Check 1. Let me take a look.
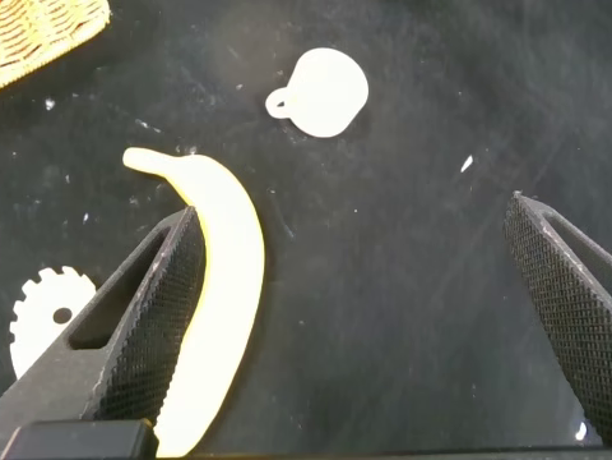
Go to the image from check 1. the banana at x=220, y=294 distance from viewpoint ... 233 mm
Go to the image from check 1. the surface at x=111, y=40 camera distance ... 291 mm
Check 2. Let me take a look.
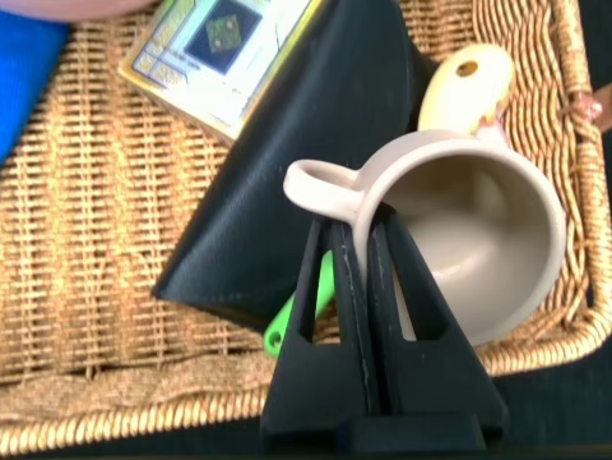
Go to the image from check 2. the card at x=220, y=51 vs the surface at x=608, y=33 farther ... The surface at x=608, y=33
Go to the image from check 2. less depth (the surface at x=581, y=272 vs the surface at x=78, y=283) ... The surface at x=581, y=272
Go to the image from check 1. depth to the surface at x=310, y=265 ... 283 mm
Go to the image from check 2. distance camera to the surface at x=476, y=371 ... 69 mm
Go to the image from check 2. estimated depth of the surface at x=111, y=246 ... 199 mm
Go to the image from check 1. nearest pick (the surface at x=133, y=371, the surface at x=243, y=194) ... The surface at x=133, y=371
